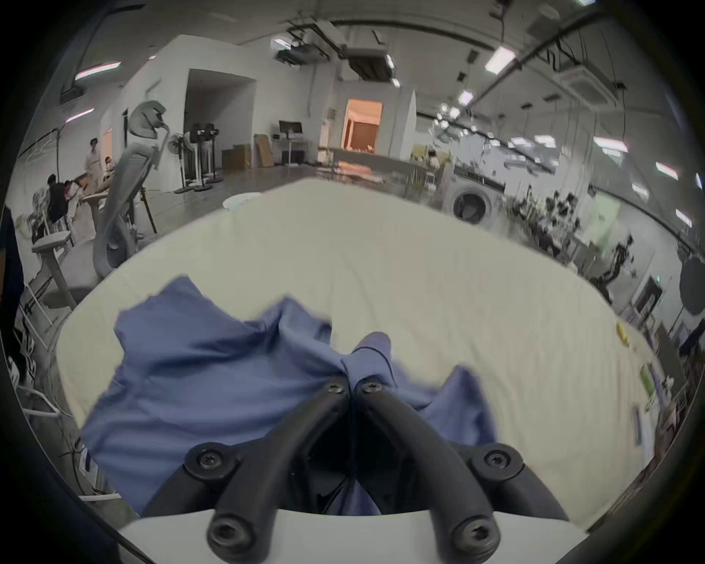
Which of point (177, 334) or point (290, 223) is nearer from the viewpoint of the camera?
point (177, 334)

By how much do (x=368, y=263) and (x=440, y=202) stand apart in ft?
6.437

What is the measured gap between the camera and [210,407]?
118 millimetres

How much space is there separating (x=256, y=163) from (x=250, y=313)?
558.8 centimetres

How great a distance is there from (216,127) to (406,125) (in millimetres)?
5488

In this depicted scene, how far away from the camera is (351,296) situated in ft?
1.030

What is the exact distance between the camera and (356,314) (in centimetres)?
28.6

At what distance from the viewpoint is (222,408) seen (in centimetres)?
12.1

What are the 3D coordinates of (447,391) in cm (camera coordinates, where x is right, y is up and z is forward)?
(8.9, -10.3, 16.6)

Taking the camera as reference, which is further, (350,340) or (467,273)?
(467,273)

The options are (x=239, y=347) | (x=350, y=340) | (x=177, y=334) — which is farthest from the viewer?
(x=350, y=340)

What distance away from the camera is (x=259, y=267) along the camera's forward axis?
32.4 cm

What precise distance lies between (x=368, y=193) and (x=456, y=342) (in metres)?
0.772

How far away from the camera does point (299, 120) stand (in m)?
4.921

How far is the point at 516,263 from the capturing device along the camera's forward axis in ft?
1.953

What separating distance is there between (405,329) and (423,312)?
0.053m

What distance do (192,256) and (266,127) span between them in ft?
18.885

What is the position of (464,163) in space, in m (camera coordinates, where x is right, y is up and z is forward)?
(1.172, 1.251, 1.763)

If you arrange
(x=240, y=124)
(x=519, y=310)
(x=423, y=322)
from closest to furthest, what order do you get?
(x=423, y=322), (x=519, y=310), (x=240, y=124)

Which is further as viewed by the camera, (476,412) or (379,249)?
(379,249)

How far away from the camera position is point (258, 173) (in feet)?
12.672

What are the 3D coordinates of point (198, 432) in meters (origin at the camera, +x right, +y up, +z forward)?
(-0.117, -0.113, 0.100)

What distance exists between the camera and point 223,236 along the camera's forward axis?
384mm
